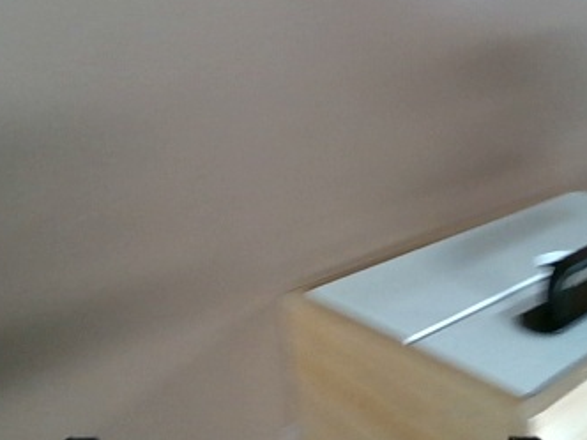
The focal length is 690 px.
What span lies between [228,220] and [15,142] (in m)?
0.138

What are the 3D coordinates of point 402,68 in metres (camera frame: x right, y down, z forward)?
(0.082, -0.114, 0.507)

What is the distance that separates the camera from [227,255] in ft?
1.460

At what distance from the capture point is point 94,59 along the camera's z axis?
366mm

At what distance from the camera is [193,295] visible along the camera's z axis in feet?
1.429

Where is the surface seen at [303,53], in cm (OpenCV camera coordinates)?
(0.7, -10.9, 44.7)

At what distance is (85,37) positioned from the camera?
0.360 metres

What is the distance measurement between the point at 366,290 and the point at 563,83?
0.326 metres

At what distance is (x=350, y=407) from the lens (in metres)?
0.433

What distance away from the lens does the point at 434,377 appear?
0.366 m

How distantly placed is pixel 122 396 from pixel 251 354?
9.3 centimetres

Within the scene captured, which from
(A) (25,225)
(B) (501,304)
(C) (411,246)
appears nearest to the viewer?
(A) (25,225)

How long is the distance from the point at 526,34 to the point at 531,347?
0.331m

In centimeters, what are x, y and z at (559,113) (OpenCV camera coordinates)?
(26.0, -10.3, 64.7)

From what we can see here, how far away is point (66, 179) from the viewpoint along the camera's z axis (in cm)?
37.1

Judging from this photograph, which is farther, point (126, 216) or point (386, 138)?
point (386, 138)

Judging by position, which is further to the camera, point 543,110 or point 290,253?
point 543,110

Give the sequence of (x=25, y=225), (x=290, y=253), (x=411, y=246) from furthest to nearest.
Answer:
(x=411, y=246) → (x=290, y=253) → (x=25, y=225)

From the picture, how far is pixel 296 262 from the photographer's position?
479 mm

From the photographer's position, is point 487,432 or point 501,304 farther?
point 501,304

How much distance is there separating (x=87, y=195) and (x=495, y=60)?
365mm

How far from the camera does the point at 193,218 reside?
424mm

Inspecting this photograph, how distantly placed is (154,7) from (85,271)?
15.0cm
